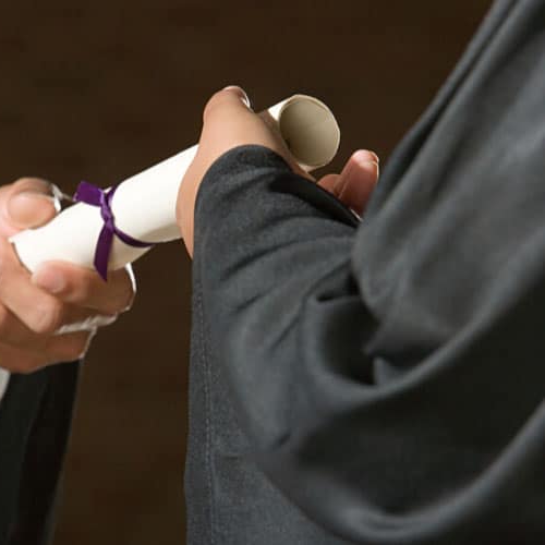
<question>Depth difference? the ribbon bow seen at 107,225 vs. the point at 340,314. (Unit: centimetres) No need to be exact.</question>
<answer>Close to 35 centimeters.</answer>
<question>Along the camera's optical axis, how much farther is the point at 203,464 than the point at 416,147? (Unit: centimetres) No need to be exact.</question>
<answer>17 centimeters, approximately.</answer>
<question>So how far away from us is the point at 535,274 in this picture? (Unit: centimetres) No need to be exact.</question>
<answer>98 centimeters, roughly.</answer>
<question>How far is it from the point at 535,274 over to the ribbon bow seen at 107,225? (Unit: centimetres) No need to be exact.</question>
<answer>Around 46 centimeters, point to point.</answer>
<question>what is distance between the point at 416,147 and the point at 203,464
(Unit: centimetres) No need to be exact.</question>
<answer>Approximately 28 centimeters.</answer>
